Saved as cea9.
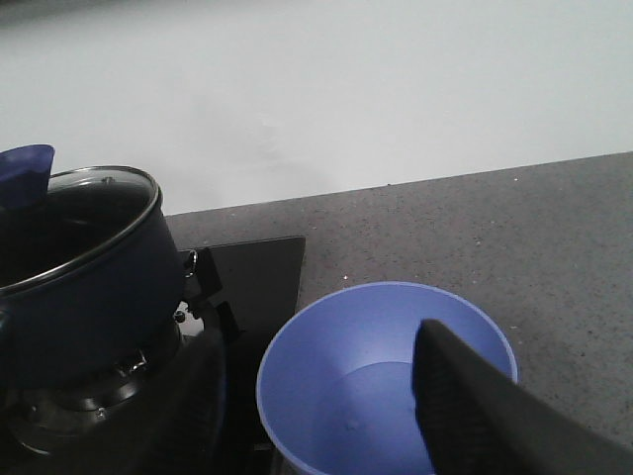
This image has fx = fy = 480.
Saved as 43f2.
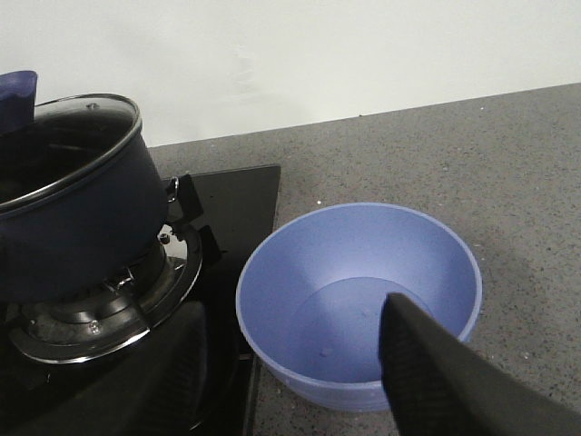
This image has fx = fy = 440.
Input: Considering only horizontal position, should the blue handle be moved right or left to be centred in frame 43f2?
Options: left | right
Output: right
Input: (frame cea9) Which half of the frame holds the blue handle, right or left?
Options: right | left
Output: left
